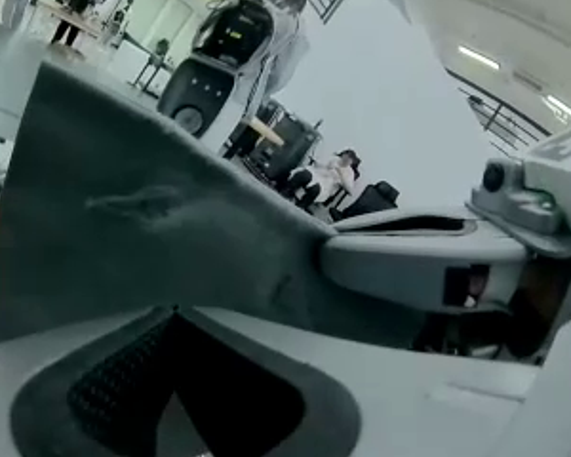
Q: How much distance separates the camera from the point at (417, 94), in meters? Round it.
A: It's roughly 3.90 meters from the lens.
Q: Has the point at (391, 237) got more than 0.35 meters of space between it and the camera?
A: no
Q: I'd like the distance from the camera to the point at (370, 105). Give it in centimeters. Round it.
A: It's roughly 414 centimeters from the lens.
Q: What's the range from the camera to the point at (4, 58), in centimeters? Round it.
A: Looks like 131 centimeters.
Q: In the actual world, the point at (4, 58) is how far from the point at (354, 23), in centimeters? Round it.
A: It's about 508 centimeters.
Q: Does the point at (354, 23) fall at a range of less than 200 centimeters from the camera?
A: no
